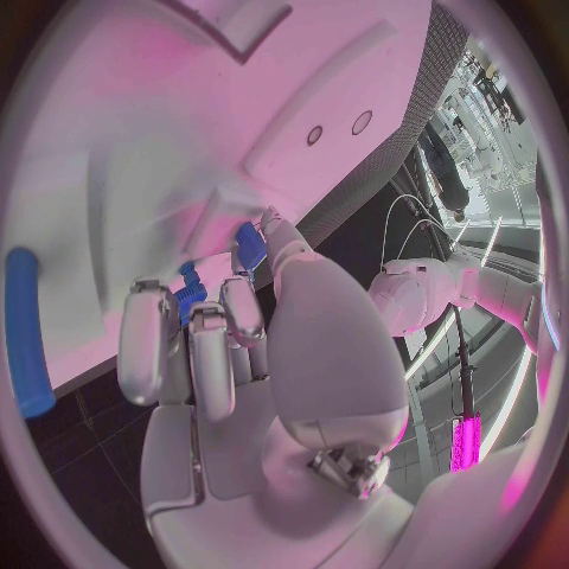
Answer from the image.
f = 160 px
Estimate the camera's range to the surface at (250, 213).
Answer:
Maybe 0.119 m.
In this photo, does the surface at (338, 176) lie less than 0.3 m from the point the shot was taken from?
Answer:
Yes.
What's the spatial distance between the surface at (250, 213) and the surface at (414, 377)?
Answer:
The distance is about 3.075 m.
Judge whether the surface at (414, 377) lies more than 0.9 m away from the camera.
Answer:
Yes.
